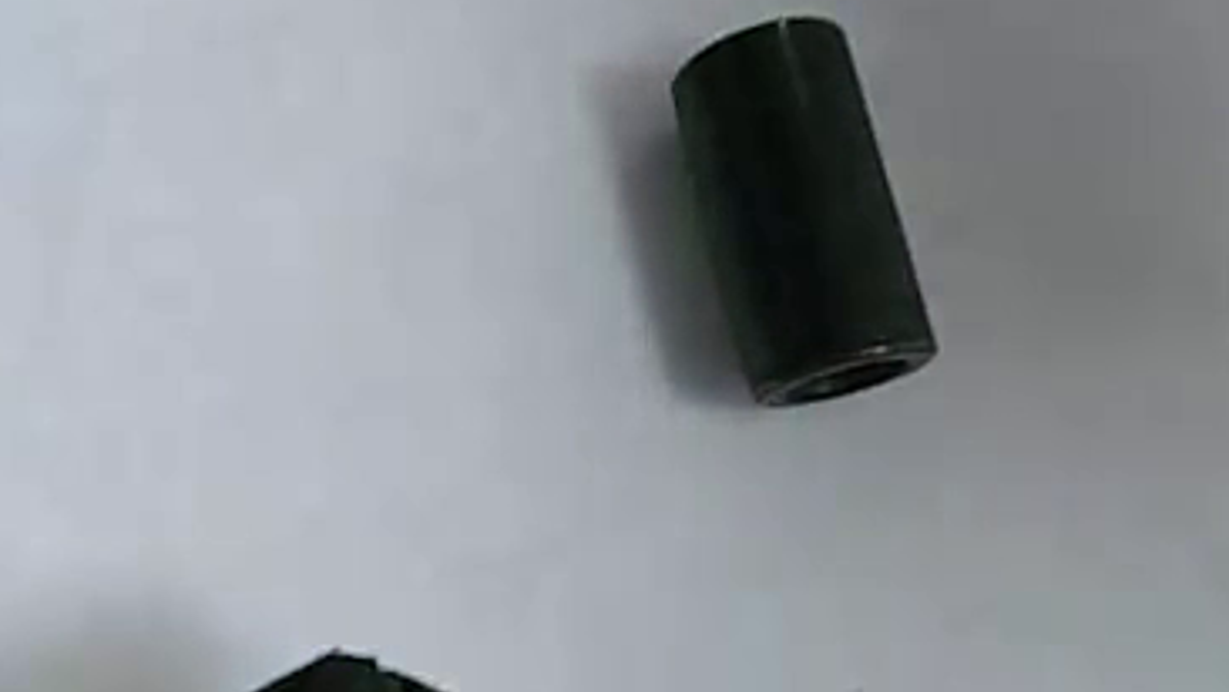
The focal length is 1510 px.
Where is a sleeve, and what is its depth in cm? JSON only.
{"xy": [807, 209], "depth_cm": 14.4}
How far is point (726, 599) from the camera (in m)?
0.152
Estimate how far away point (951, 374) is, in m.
0.155
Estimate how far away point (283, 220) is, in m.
0.162
